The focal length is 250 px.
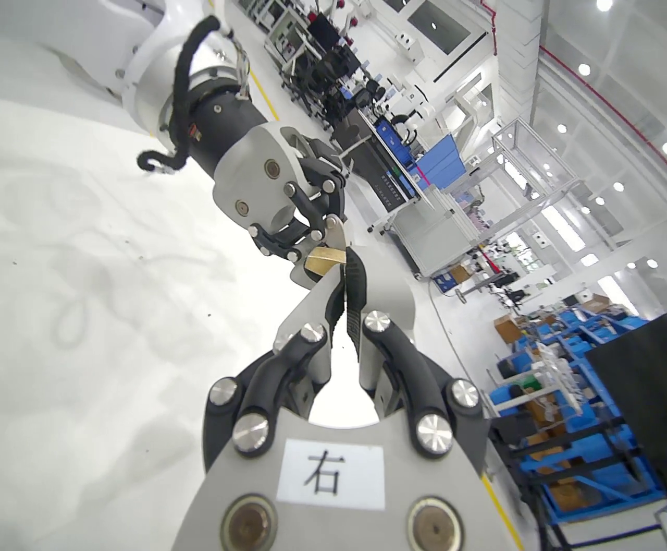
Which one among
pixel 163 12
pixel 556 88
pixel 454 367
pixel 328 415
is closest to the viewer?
pixel 163 12

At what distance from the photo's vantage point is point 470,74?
17.432 feet

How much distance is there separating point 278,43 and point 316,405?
21.100ft

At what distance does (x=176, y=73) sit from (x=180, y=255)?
8.48 inches

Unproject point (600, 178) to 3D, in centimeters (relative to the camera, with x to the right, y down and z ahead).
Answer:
(543.6, -168.5, 489.0)

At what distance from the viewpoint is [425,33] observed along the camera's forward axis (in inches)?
214.12

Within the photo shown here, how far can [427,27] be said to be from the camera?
5.39m

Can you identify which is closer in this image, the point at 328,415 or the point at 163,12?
the point at 163,12

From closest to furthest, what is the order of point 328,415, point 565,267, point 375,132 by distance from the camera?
point 328,415
point 375,132
point 565,267

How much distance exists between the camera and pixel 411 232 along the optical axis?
3297 mm

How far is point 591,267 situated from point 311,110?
6766 millimetres

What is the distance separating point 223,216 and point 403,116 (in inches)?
166.01

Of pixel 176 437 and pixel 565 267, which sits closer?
pixel 176 437

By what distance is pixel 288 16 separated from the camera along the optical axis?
4572 mm

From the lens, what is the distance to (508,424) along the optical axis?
1817 mm

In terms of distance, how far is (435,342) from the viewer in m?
2.55

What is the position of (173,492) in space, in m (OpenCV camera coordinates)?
(-0.132, 0.184, 0.176)

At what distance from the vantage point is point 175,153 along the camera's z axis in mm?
173

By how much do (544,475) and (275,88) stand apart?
17.788 ft

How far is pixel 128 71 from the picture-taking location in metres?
0.14

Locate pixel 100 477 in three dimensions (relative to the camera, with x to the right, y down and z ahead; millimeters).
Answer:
(-173, 158, 153)

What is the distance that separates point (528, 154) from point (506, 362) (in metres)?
2.89

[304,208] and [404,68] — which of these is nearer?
[304,208]
